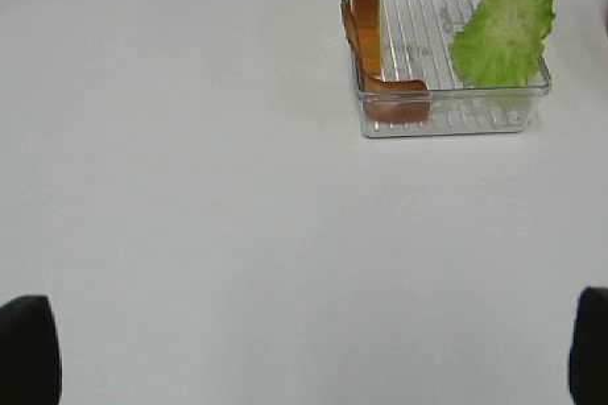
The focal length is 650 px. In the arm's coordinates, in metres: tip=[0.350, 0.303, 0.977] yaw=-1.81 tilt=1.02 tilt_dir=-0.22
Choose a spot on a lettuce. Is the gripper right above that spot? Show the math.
Lettuce: at (505, 17)
Spot straight below the gripper: below the image
Gap right in the image ≈ 0.148 m
Gap up in the image ≈ 0.357 m
Image right, in the arm's axes = (cos(yaw), sin(yaw)) = (cos(-1.81), sin(-1.81)) = (-0.237, -0.972)
Image up, in the arm's axes = (-sin(yaw), cos(yaw)) = (0.972, -0.237)
Move = gap right × image right + gap up × image up = 0.148 × (-0.237, -0.972) + 0.357 × (0.972, -0.237) = (0.312, -0.228) m
New position = tip + move = (0.350, 0.303) + (0.312, -0.228) = (0.662, 0.075) m
Length of the move = √(0.312² + (-0.228)²) = 0.386 m
Lined up (within 0.02 m)? 0.386 ≥ 0.02, so no
